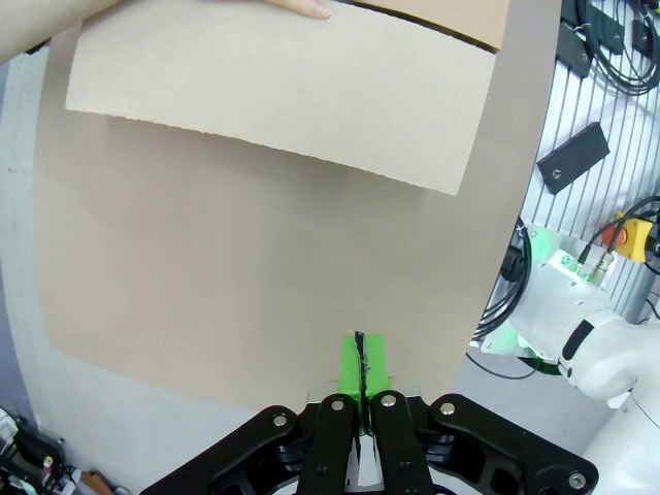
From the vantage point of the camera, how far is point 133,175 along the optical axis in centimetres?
37.7

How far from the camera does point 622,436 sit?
0.909ft

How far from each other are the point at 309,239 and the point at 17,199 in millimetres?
1643

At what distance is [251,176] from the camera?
38.2 centimetres

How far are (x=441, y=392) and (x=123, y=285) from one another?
44.8cm

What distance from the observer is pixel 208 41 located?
240mm

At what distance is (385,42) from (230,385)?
0.438 meters

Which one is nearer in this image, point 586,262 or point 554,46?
point 554,46

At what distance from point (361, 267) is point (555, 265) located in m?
0.355

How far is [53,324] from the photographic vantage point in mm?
442

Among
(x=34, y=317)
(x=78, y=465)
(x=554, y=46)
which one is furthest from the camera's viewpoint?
(x=78, y=465)

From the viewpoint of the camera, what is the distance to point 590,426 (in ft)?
4.511

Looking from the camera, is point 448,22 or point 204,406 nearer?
point 448,22

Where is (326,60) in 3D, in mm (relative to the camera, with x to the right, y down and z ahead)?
(-1, -139, 247)

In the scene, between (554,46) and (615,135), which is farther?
(615,135)

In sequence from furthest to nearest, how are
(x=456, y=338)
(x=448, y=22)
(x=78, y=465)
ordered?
(x=78, y=465), (x=456, y=338), (x=448, y=22)

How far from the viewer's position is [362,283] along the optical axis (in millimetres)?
423

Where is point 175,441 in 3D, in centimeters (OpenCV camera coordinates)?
(-78.7, 98.6, 165.4)

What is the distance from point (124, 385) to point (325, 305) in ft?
5.177

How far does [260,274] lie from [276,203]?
84 millimetres

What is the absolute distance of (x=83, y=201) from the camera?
38.3cm

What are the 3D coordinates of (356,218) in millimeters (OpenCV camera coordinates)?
(31, -36, 399)

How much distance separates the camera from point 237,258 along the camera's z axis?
411mm
